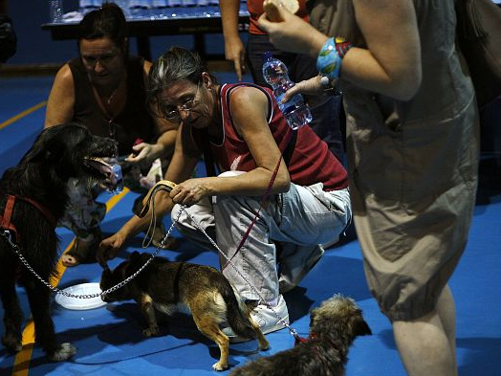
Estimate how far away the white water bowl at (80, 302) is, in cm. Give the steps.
Edges: (54, 299), (101, 291)
True span ≈ 23.4 cm
Span in pixels = √((101 − 54)² + (299 − 291)²) = 48 px
Focal length ≈ 820 px
Distance from the camera = focal length × true span ÷ span in pixels = 820 × 23.4 ÷ 48 = 399.8 cm
